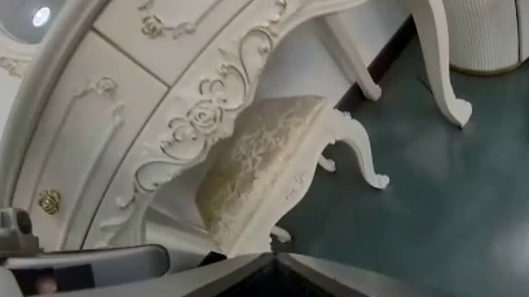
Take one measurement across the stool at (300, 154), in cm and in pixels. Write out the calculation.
Actual size: about 39.4 cm
Edge pixels: (198, 209), (358, 124)
Apparent size = sqrt((358 - 198)^2 + (209 - 124)^2) = 181 px
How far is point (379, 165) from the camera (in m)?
0.617
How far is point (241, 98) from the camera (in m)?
0.230
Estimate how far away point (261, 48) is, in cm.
21.2
